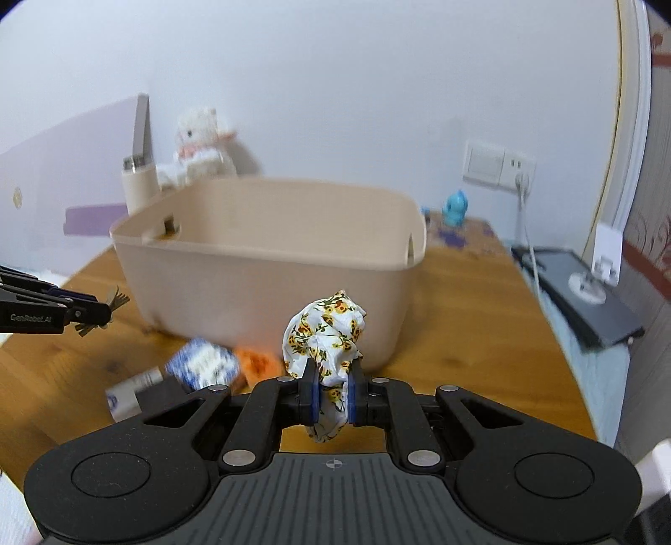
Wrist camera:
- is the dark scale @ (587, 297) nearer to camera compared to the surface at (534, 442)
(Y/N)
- N.
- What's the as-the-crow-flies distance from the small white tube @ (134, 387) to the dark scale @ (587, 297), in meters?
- About 0.720 meters.
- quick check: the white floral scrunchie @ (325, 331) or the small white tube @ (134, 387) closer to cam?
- The white floral scrunchie.
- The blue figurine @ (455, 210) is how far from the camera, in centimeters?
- About 58.0 centimeters.
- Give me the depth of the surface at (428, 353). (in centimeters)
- About 30.2 centimeters.
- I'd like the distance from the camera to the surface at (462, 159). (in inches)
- About 23.2 inches.
